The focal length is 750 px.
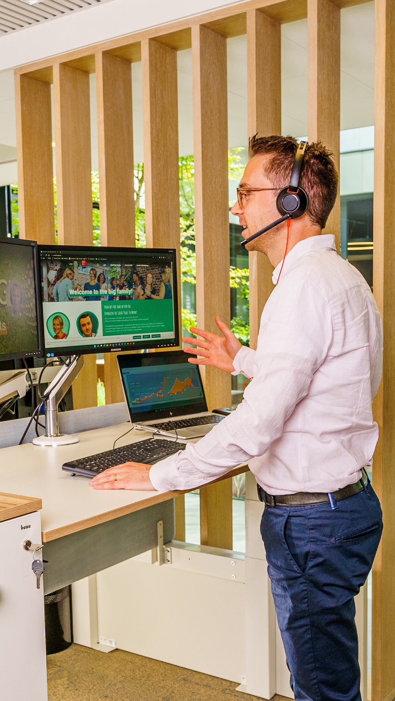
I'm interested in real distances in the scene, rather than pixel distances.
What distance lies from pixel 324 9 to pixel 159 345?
1.40 meters

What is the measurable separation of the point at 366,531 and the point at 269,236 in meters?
0.75

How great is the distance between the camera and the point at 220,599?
2.90 m

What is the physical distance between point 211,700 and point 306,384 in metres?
1.75

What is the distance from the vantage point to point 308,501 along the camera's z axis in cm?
167

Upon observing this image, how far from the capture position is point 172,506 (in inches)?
114

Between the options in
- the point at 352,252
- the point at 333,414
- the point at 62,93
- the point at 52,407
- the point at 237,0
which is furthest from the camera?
the point at 352,252

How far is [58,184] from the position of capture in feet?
12.5

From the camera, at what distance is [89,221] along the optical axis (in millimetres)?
3928

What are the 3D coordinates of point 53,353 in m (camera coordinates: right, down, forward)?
(-0.50, 0.01, 2.58)

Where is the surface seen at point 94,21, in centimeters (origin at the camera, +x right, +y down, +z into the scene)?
(-47, -150, 351)

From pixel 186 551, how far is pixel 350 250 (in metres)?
2.58

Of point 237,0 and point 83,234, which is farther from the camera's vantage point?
point 83,234

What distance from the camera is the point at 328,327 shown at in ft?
5.23

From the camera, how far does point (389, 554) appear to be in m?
2.80

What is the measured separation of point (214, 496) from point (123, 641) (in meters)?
0.73

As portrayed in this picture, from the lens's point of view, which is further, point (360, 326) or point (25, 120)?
point (25, 120)

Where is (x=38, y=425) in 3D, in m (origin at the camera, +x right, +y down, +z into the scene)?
(-0.57, 0.27, 2.68)

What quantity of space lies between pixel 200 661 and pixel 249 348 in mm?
1408

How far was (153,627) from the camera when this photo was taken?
3102 mm

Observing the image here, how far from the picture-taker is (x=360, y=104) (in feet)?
14.3

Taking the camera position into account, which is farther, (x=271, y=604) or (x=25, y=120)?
(x=25, y=120)

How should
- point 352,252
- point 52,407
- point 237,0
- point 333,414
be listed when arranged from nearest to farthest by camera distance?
point 333,414, point 52,407, point 237,0, point 352,252
